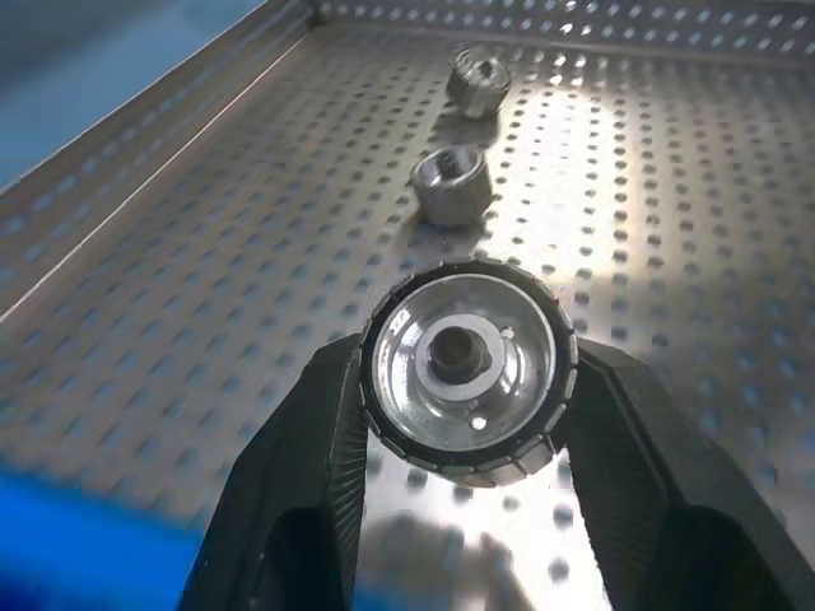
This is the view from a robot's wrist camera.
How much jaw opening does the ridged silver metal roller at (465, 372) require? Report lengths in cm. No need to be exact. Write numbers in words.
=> Four centimetres.
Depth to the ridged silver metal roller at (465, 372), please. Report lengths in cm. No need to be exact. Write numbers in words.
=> Nine centimetres.
